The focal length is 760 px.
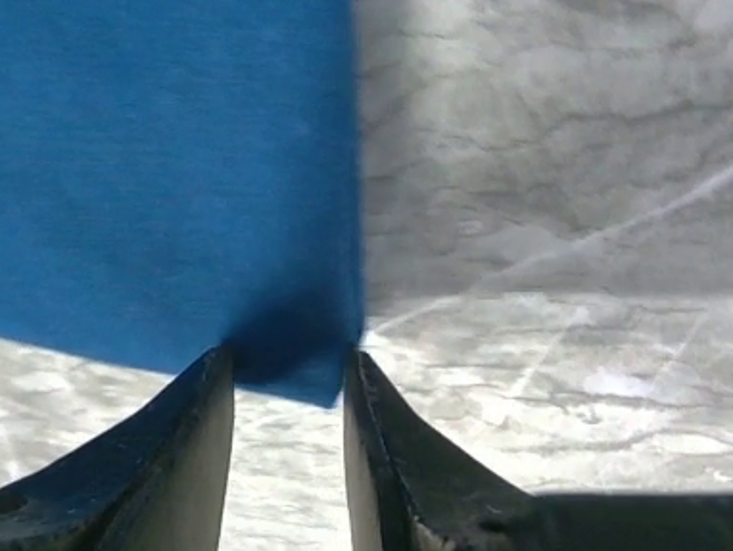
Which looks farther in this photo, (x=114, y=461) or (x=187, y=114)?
(x=187, y=114)

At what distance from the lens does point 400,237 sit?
0.150 m

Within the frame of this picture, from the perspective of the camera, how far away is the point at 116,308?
0.579 feet

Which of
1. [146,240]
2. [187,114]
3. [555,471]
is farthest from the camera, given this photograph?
[555,471]

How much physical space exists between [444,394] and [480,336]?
2.4cm

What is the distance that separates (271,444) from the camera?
0.224 metres

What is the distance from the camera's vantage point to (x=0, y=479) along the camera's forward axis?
311 mm

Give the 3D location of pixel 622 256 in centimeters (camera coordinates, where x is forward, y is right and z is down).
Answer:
(13.9, 4.6, -0.3)

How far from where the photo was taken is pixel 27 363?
0.230 meters

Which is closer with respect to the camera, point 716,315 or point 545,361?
point 716,315

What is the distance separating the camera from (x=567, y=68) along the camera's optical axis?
0.381 feet

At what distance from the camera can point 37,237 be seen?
6.57 inches

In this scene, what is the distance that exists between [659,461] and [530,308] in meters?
0.056

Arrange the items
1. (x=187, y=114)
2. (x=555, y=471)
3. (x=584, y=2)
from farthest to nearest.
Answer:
(x=555, y=471) → (x=187, y=114) → (x=584, y=2)

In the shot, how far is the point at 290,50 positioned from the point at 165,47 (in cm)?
2.2

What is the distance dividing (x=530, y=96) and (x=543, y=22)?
1.3cm

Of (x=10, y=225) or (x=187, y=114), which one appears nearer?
(x=187, y=114)

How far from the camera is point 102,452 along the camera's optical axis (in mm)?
90

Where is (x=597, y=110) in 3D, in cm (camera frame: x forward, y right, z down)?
(12.0, 3.6, -2.6)

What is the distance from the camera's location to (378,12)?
11.7 cm

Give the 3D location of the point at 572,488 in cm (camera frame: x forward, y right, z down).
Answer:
(19.8, 5.3, 5.5)

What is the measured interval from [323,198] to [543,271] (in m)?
0.044
